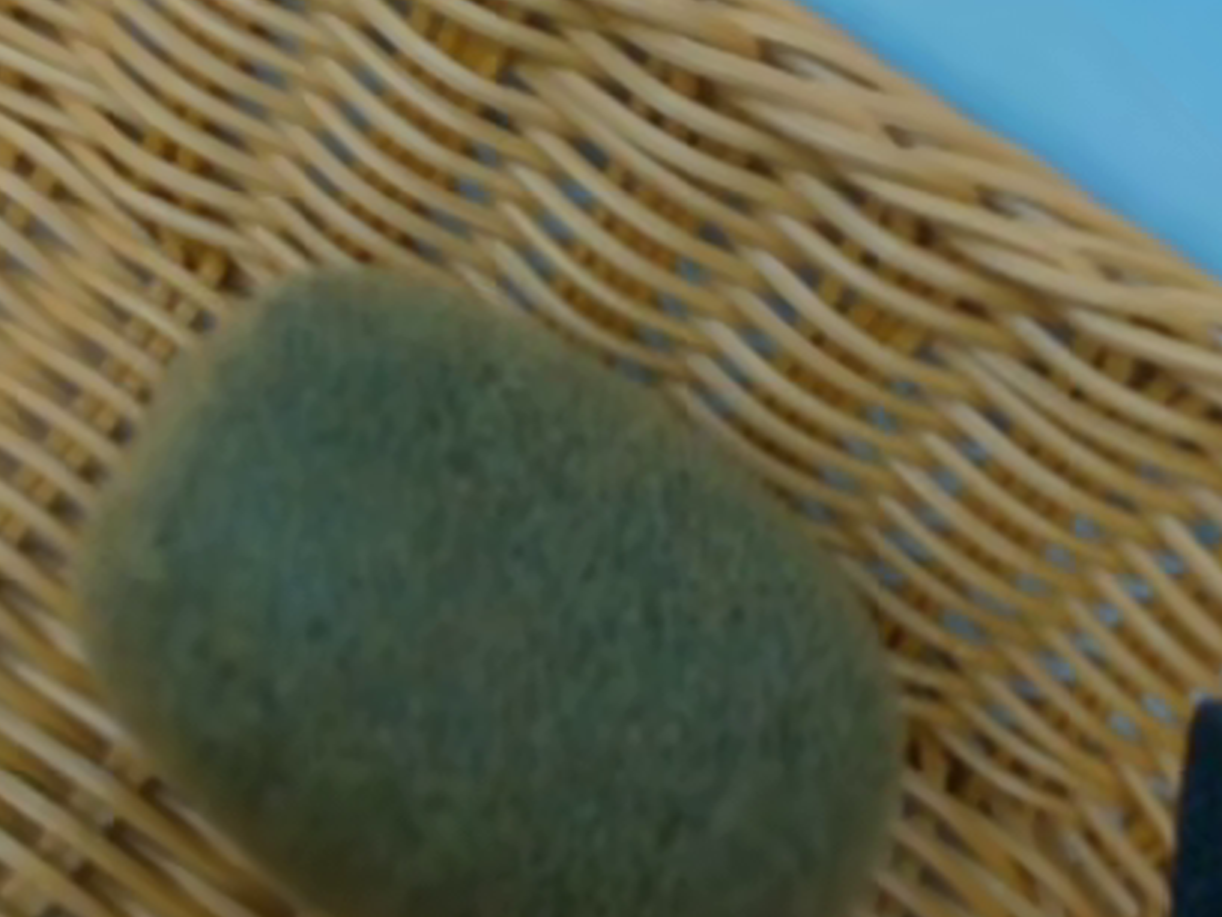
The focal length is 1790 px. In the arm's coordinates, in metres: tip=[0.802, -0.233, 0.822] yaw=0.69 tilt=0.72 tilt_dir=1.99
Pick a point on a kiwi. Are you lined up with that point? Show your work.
Kiwi: at (497, 640)
Going straight down, the gripper lands at: (471, 834)
Offset right in the picture ≈ 0.002 m
Offset up in the picture ≈ 0.015 m
Picture right, in the arm's axes = (cos(yaw), sin(yaw)) = (cos(0.69), sin(0.69)) = (0.771, 0.637)
Picture up, in the arm's axes = (-sin(yaw), cos(yaw)) = (-0.637, 0.771)
Move = offset right · picture right + offset up · picture up = 0.002 · (0.771, 0.637) + 0.015 · (-0.637, 0.771) = (-0.008, 0.013) m
Target = tip + move = (0.802, -0.233) + (-0.008, 0.013) = (0.794, -0.220) m
Length of the move = √((-0.008)² + 0.013²) = 0.015 m
Lined up (within 0.02 m)? 0.015 < 0.02, so yes
